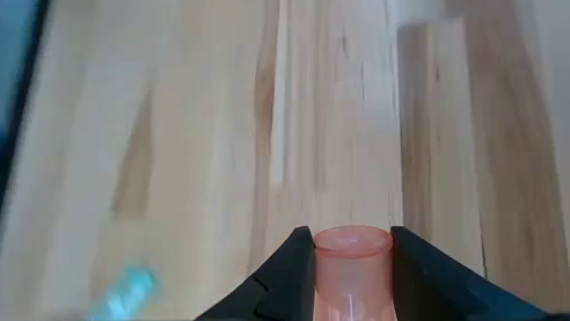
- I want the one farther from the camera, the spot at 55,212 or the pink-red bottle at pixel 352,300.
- The spot at 55,212
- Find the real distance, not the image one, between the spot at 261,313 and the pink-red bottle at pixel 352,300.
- 4.1cm
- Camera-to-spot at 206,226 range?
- 26.1cm
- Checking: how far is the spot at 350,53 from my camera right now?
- 26.3cm
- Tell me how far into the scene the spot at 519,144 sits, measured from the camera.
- 21.1cm
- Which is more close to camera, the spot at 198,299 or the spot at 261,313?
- The spot at 261,313
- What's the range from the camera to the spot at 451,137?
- 22.5cm
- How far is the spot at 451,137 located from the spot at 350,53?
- 9.1cm
